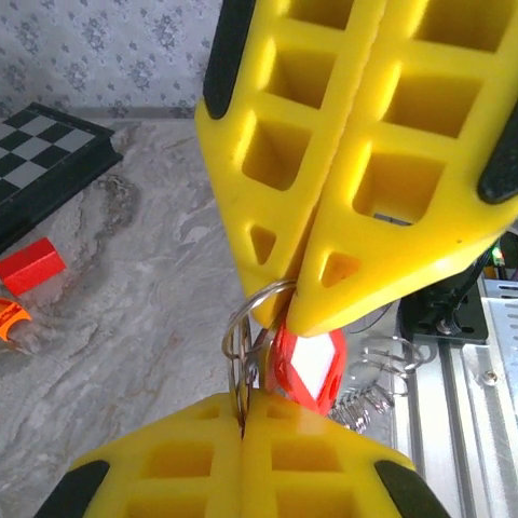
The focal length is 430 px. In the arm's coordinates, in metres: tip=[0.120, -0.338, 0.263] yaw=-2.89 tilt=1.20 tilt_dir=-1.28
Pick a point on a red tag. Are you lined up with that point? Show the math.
Red tag: at (307, 368)
Where the gripper would land if lowered vertically: (239, 419)
Offset right in the image: about 0.015 m
Offset up in the image: about 0.006 m
Image right, in the arm's axes = (cos(yaw), sin(yaw)) = (cos(-2.89), sin(-2.89)) = (-0.969, -0.249)
Image up, in the arm's axes = (-sin(yaw), cos(yaw)) = (0.249, -0.969)
Move = offset right * image right + offset up * image up = 0.015 * (-0.969, -0.249) + 0.006 * (0.249, -0.969) = (-0.013, -0.010) m
Goal = tip + move = (0.120, -0.338) + (-0.013, -0.010) = (0.107, -0.348) m
Length of the move = sqrt((-0.013)^2 + (-0.010)^2) = 0.016 m
Lined up (within 0.02 m)? 0.016 < 0.02, so yes
